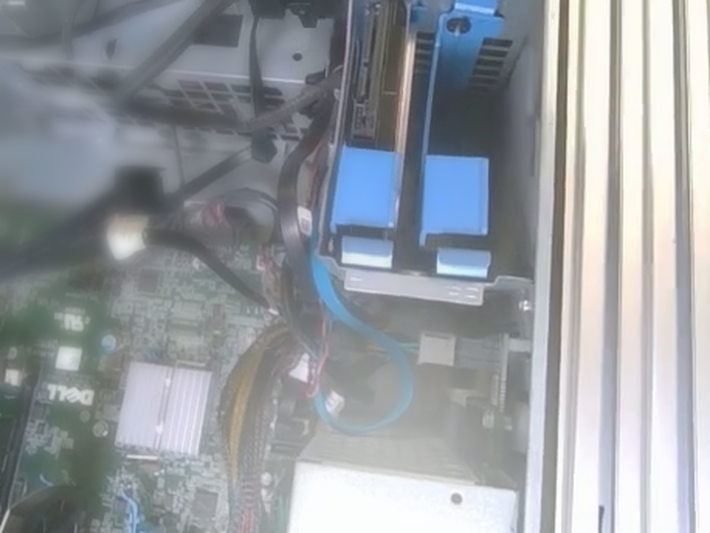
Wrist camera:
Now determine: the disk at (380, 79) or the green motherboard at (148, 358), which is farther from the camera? green motherboard
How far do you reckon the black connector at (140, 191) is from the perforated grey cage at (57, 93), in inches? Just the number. 7.6
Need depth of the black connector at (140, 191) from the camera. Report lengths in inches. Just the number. 6.6
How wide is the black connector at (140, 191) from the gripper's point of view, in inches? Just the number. 0.5
